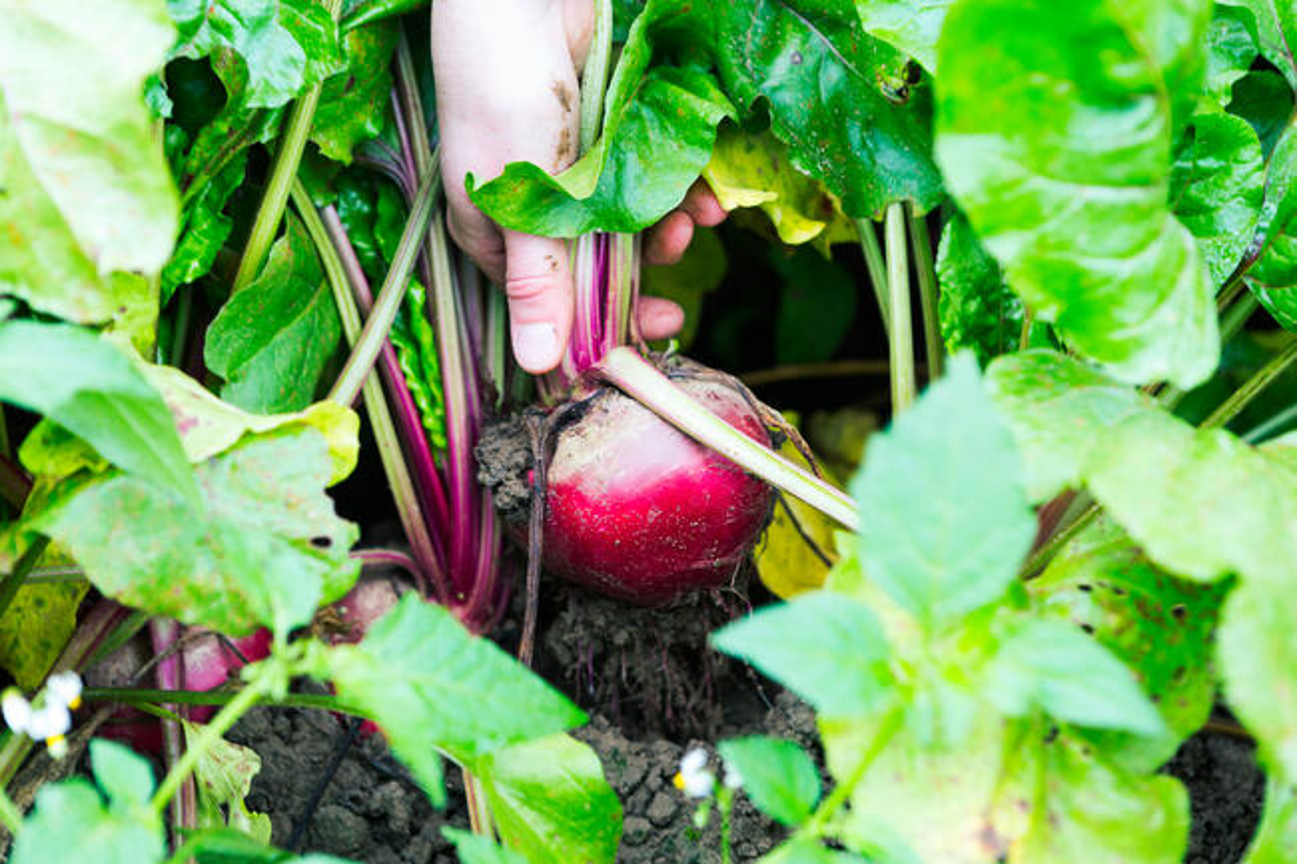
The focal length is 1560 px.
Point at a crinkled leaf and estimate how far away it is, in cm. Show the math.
Pixel: (214, 539)
Edge pixels: (34, 527), (354, 535)
Size in pixels = sqrt((354 - 34)^2 + (535 - 527)^2) = 320 px
Actual size: about 9.6 cm
Distance from the camera = focal length * actual size / size in pixels = 1560 * 9.6 / 320 = 46.8 cm
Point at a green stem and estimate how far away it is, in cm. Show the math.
Pixel: (370, 384)
Edge pixels: (298, 180), (426, 563)
Size in pixels = sqrt((426 - 298)^2 + (563 - 180)^2) = 404 px
Actual size: about 16.7 cm
Distance from the camera = focal length * actual size / size in pixels = 1560 * 16.7 / 404 = 64.5 cm
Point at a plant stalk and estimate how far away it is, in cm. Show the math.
Pixel: (721, 433)
Edge pixels: (603, 360), (859, 523)
Size in pixels = sqrt((859 - 603)^2 + (523 - 360)^2) = 303 px
Actual size: about 11.5 cm
Distance from the camera = focal length * actual size / size in pixels = 1560 * 11.5 / 303 = 59.2 cm
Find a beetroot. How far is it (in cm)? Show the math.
Pixel: (651, 497)
Edge pixels: (545, 539), (769, 445)
Size in pixels = sqrt((769 - 545)^2 + (539 - 445)^2) = 243 px
Actual size: about 9.4 cm
Distance from the camera = focal length * actual size / size in pixels = 1560 * 9.4 / 243 = 60.3 cm
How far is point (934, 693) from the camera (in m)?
0.413
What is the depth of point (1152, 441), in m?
0.455
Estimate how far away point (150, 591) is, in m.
0.465
